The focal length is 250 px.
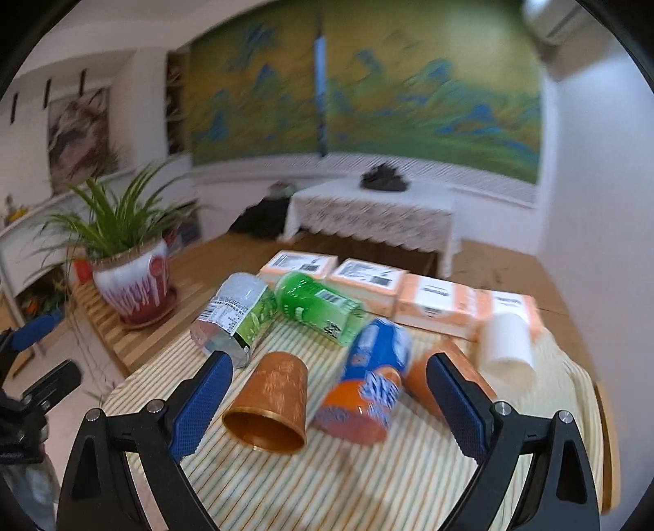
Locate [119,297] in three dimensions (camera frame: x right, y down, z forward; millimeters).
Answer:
(-351, 23, 318)

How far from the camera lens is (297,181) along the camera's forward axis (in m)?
1.821

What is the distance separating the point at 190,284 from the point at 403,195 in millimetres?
954

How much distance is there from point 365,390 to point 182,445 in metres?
0.161

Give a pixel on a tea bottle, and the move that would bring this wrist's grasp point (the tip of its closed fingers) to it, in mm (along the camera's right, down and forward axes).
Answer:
[233, 318], offset (-106, 3, 135)

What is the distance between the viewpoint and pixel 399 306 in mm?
344

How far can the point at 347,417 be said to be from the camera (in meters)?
0.184

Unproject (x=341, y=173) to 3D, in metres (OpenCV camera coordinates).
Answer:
(0.098, -0.773, 1.666)

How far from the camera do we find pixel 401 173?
4.930ft

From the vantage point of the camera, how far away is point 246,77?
147.8 cm

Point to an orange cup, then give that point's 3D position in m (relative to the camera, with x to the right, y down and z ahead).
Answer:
(272,402), at (-0.044, 0.095, 0.182)

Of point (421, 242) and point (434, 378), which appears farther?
point (421, 242)

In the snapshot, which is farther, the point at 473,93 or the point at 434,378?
the point at 473,93

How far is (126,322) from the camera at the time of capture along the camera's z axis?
367 millimetres

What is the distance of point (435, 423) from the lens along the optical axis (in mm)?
218

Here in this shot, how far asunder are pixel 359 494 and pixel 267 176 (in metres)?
2.092

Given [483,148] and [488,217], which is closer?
[483,148]

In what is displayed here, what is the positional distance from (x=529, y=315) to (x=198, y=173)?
9.057ft

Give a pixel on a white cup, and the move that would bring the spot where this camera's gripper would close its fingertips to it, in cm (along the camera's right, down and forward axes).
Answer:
[507,343], offset (19.3, 2.9, 8.8)

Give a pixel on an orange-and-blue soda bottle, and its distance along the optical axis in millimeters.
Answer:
(368, 380), 204 millimeters

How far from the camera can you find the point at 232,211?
220.8cm
